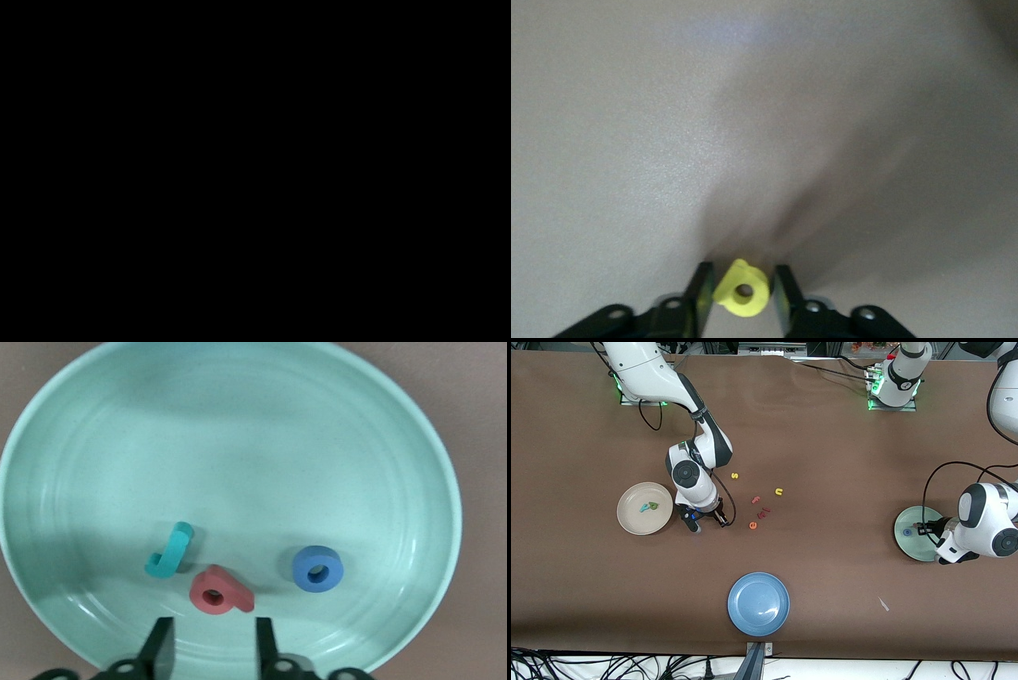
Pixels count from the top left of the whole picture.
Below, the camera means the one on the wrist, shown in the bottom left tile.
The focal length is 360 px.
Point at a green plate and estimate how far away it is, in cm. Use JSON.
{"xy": [213, 414], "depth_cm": 14.9}
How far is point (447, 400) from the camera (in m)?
0.148
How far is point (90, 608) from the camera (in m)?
0.192
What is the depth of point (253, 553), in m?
0.183
